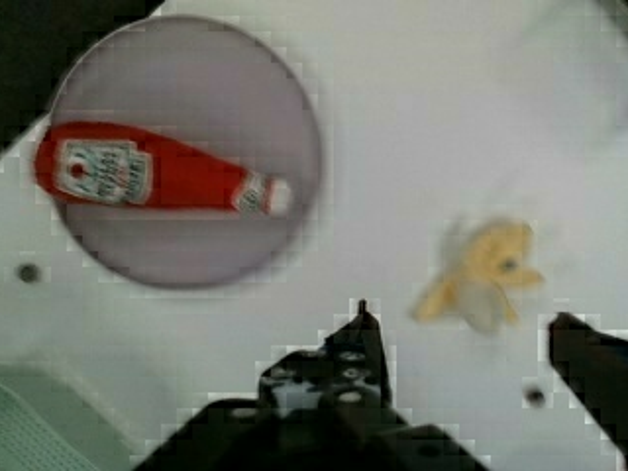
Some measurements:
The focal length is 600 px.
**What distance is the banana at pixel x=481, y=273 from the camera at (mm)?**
539

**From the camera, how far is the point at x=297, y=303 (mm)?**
543

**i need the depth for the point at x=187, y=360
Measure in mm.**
549

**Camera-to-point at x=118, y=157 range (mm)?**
490

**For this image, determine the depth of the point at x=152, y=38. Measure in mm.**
544

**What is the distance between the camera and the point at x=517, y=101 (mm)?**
530

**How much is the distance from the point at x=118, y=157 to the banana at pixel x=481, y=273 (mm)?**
324

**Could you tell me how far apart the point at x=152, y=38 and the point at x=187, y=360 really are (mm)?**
287

